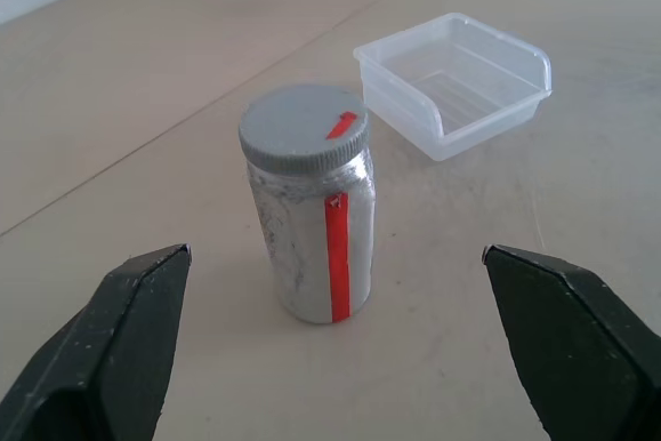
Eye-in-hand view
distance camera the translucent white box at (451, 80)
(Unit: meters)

Its depth is about 0.382 meters.

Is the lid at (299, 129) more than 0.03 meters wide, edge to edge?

Yes

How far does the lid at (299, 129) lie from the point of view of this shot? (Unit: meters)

Its depth is about 0.166 meters.

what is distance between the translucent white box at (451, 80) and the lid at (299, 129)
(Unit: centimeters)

I'd say 27.0 centimeters.

